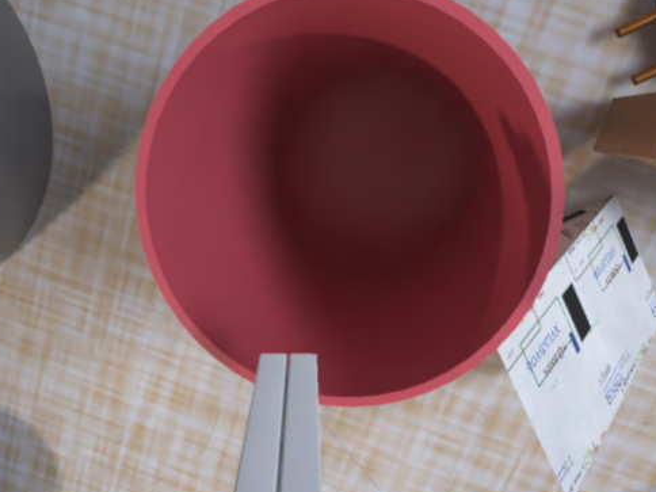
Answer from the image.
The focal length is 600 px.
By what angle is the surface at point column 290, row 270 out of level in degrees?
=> 88 deg
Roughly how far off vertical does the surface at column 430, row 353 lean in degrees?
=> 0 deg
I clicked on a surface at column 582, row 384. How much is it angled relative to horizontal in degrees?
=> 57 deg
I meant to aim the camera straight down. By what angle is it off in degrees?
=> 13 deg
